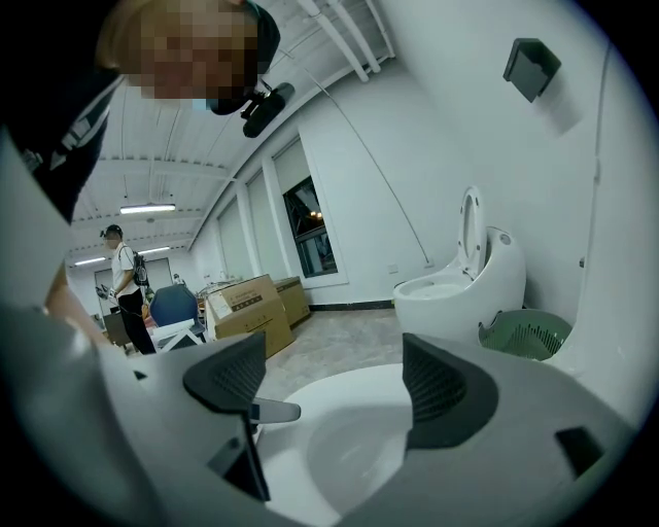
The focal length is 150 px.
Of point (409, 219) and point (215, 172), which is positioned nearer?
point (409, 219)

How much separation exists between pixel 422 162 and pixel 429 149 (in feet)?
0.459

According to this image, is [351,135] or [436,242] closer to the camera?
[436,242]

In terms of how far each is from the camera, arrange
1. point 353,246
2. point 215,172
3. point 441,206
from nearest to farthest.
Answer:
point 441,206 < point 353,246 < point 215,172

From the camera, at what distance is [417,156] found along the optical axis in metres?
1.152

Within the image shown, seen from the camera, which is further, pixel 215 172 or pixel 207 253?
pixel 207 253

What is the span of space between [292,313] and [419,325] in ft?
4.594

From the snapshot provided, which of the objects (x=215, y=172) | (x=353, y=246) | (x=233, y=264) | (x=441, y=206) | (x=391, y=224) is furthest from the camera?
(x=233, y=264)

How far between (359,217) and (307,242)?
100.8cm

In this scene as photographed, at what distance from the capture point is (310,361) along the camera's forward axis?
98.5 cm

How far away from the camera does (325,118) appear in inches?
60.98

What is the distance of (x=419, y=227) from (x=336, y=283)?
109.7 cm

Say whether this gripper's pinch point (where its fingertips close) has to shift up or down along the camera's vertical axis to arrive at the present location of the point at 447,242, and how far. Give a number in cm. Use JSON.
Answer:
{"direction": "up", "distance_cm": 19.0}

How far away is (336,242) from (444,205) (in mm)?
1149

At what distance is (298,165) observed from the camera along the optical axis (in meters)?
2.107

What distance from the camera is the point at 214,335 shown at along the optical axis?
0.843 m

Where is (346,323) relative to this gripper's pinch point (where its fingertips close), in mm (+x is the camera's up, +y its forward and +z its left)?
(-599, 1357, -164)

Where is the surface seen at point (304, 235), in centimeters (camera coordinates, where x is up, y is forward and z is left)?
(34.8, 230.0, 39.8)

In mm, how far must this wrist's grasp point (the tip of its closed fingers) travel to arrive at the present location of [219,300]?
1193

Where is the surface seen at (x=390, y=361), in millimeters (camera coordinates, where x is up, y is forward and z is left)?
(-607, 773, -351)

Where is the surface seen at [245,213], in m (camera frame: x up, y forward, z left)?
(0.880, 2.766, 1.676)

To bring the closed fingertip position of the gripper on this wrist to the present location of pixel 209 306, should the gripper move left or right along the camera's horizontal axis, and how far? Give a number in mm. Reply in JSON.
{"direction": "left", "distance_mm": 844}

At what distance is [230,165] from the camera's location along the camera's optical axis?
2.490m

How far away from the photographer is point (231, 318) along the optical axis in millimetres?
951

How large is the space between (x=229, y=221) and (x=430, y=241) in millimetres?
4126

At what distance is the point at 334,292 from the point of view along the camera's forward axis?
188.2cm

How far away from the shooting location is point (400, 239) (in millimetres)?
1382
